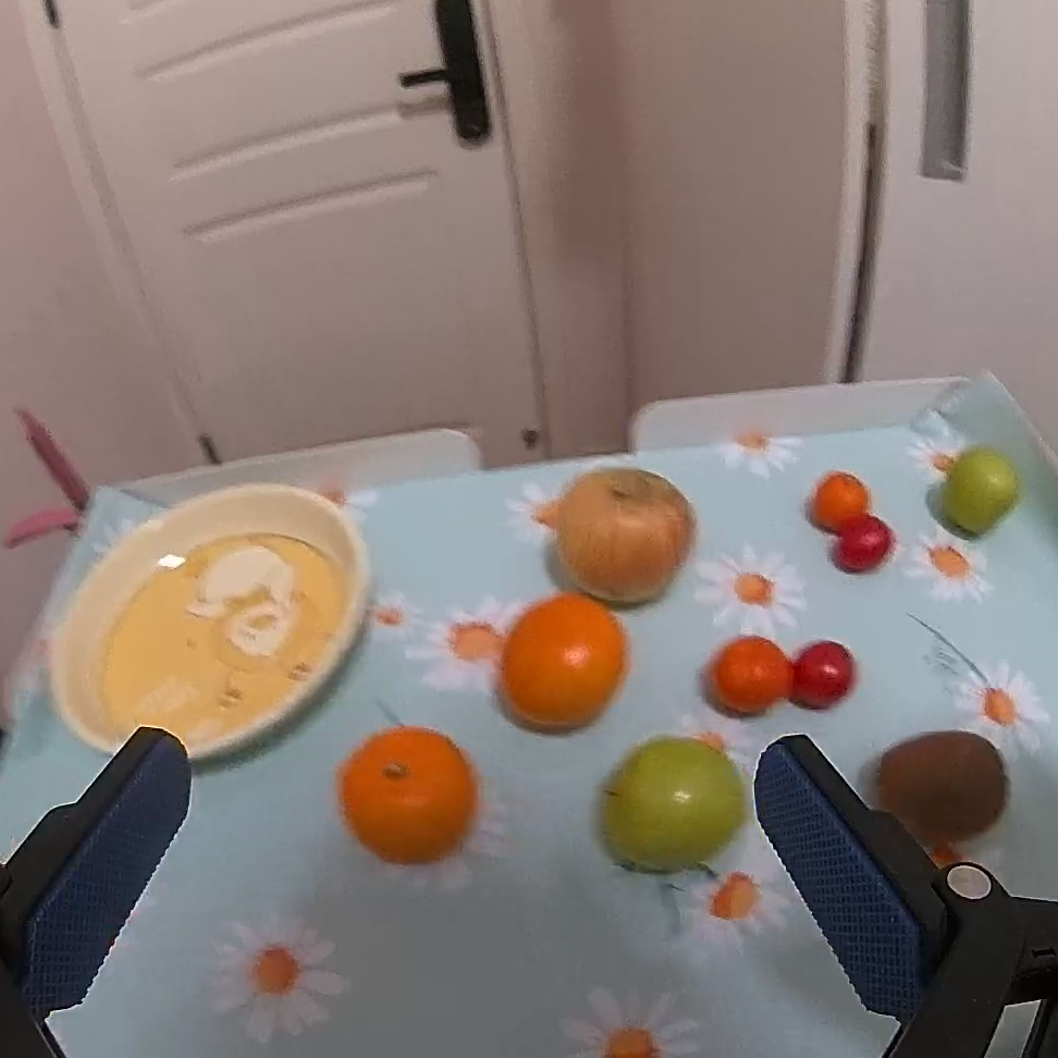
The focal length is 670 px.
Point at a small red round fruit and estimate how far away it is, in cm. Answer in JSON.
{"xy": [822, 674], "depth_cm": 27.1}
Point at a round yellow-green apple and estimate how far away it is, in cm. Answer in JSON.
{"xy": [673, 804], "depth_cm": 21.9}
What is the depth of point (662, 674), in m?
0.314
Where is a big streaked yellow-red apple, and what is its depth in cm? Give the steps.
Location: (626, 534)
Opposite edges: (556, 536), (693, 536)
Size in pixels = 693 − 556 = 137 px
Physical size ≈ 6.8 cm
Depth = focal length × physical size ÷ size in pixels = 670 × 6.8 ÷ 137 = 33.3 cm
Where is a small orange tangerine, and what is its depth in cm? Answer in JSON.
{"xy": [751, 674], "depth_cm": 27.3}
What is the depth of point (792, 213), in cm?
46.2
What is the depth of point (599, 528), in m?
0.313
